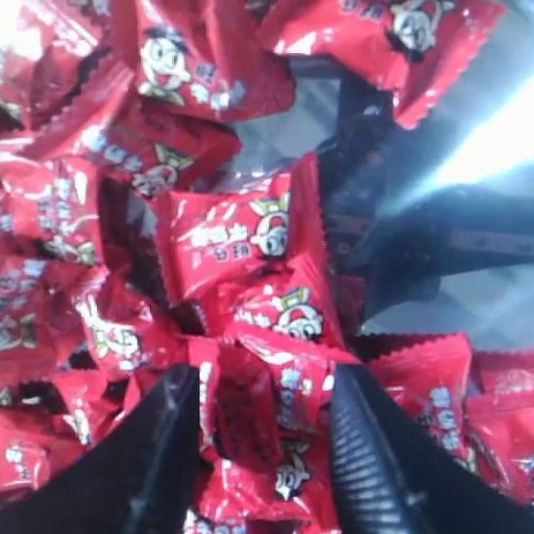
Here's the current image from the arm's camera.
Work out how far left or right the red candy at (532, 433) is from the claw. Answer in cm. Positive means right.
6.3
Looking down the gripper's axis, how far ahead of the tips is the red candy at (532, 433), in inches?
0.5
